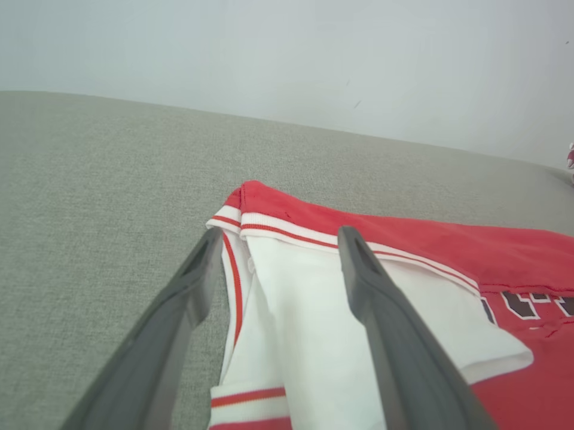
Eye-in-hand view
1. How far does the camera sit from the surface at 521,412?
15.5 cm.
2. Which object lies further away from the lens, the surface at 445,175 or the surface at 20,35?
The surface at 20,35.
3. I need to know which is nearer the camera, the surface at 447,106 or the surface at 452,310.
The surface at 452,310.
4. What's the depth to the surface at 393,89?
59.6 cm.
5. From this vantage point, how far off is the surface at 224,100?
56.6 cm.
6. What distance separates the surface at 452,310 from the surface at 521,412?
6.4 cm.
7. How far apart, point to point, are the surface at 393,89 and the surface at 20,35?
66.6 cm.
